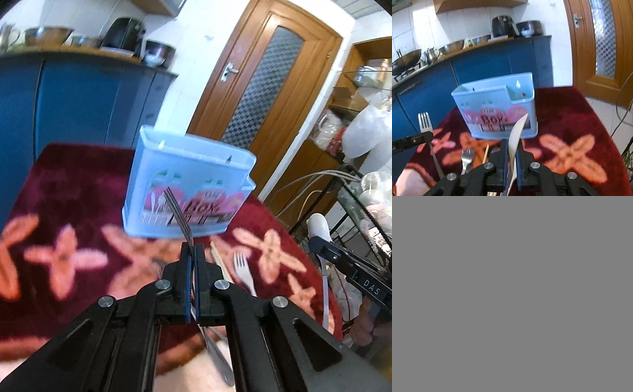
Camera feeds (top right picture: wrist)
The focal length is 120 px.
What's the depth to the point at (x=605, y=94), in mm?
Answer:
The point at (x=605, y=94) sits about 1151 millimeters away.
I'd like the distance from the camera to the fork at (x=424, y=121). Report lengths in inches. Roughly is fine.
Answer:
Somewhere near 7 inches.
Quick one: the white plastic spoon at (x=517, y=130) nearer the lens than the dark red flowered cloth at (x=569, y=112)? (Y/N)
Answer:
Y
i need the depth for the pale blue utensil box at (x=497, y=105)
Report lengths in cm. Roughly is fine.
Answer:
The depth is 25 centimeters.
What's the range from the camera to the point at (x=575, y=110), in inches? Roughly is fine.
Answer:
The camera is 14 inches from the point at (x=575, y=110).
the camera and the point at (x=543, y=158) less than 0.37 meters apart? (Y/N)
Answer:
Y
